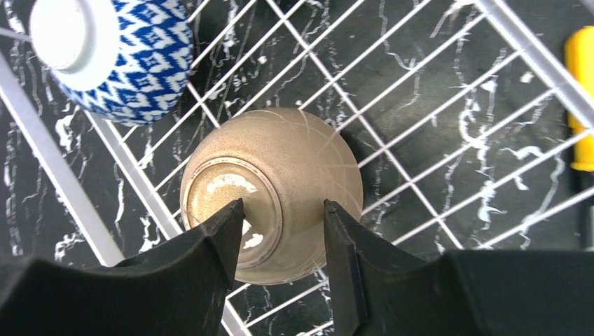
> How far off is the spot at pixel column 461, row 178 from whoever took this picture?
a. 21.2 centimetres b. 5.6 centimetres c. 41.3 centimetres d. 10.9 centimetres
a
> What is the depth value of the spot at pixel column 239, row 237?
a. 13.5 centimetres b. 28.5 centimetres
a
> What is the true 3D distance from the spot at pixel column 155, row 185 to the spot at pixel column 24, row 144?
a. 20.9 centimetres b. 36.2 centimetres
a
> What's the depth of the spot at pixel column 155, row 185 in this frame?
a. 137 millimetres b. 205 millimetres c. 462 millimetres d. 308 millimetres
d
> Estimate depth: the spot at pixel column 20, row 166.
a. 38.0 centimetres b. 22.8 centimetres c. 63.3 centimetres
a
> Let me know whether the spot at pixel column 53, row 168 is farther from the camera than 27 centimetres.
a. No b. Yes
a
